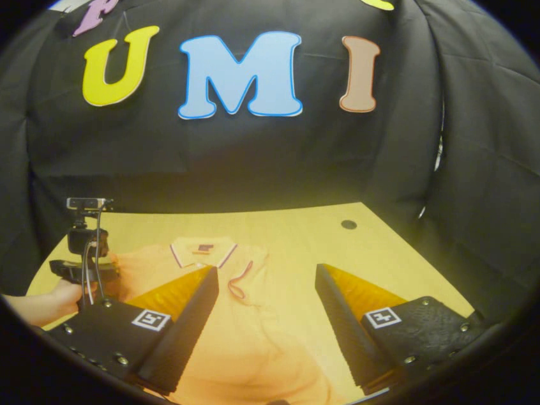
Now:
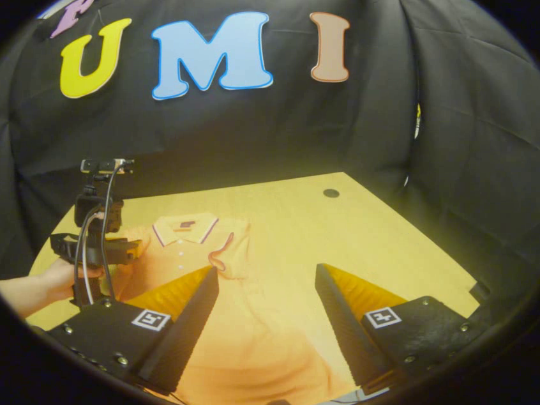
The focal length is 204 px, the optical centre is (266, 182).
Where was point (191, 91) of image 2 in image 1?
[218, 113]
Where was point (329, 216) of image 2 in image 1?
[345, 248]
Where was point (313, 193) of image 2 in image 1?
[332, 224]
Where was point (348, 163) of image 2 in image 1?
[367, 194]
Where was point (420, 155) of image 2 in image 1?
[438, 188]
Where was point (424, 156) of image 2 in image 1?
[441, 189]
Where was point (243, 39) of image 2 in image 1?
[274, 62]
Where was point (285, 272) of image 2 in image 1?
[300, 303]
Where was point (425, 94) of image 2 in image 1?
[448, 126]
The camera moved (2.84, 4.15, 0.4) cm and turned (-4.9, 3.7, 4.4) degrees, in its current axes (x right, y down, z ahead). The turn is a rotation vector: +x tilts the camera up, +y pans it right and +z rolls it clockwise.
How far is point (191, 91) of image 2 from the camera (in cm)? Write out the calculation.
Same point in image 1: (218, 113)
Lens distortion: too large to triangulate
Depth ≈ 49.6 cm
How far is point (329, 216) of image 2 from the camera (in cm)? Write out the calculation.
Same point in image 1: (345, 248)
Lens distortion: too large to triangulate
Depth ≈ 52.8 cm
